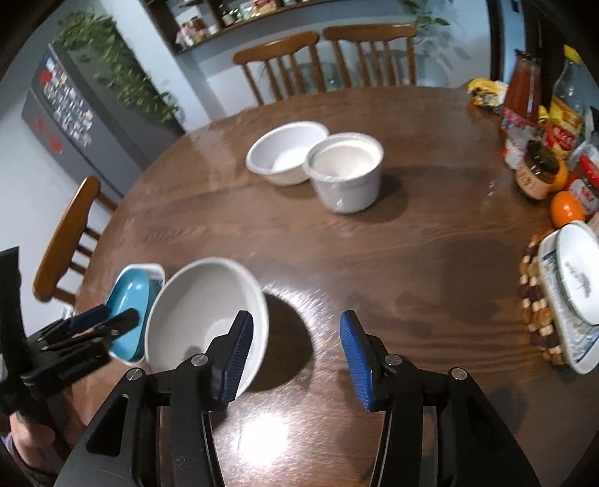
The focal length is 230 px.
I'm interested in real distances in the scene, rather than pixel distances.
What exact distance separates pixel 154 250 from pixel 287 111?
408 millimetres

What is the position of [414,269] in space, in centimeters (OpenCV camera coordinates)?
(11.6, 1.2, 20.8)

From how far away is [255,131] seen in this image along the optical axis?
446 millimetres

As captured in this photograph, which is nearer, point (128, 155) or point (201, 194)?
point (201, 194)

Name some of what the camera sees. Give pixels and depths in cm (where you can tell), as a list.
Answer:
- white dish [564, 300]
- shallow white bowl [287, 151]: 34.1 cm
- beaded mat [539, 308]
- taller white pot [346, 173]

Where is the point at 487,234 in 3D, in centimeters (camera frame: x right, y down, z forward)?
(21.5, -2.5, 19.4)

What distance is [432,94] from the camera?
36.0 centimetres

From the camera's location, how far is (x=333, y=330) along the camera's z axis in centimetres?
20.5

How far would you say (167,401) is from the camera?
0.063m

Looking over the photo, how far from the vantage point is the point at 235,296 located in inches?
8.70

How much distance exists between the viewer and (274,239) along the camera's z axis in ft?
0.910

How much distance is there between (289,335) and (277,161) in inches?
10.28

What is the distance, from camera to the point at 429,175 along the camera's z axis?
10.11 inches

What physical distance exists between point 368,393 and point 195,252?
0.301 metres

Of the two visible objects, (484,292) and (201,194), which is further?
(201,194)

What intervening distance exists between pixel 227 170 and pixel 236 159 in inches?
1.28

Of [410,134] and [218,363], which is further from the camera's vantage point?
[410,134]

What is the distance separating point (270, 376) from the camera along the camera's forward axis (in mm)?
198
